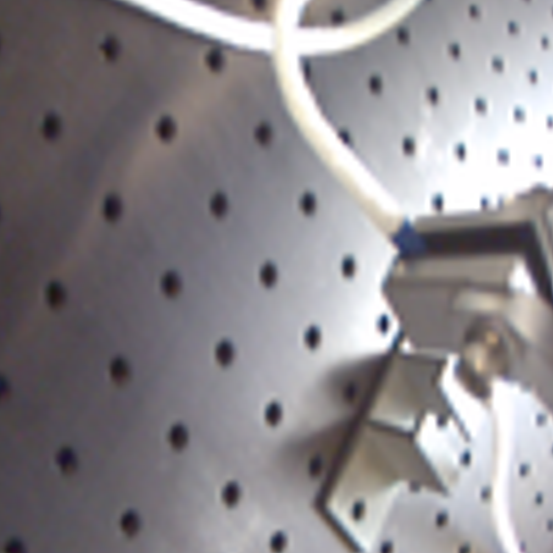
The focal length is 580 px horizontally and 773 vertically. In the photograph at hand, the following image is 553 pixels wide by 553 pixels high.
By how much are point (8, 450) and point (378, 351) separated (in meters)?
0.133

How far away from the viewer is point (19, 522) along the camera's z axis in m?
0.141

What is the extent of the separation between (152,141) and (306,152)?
56mm

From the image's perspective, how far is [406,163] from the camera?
0.222m

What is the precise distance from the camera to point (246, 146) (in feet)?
0.592

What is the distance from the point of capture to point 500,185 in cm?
26.0

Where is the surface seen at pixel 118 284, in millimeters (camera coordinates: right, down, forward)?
(-44, 2, 158)

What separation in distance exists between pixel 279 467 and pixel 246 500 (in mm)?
15

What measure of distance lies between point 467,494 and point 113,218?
18.3cm

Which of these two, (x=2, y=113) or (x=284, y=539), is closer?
(x=2, y=113)

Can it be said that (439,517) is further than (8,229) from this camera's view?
Yes

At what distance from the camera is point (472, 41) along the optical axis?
0.248m

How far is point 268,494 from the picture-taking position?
18.7 centimetres

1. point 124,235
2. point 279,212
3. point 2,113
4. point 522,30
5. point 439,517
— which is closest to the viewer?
point 2,113

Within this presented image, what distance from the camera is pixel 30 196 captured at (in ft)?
0.468

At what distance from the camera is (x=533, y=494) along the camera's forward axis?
28.5cm

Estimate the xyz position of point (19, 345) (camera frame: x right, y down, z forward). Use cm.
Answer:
(-6.7, 1.3, 14.2)
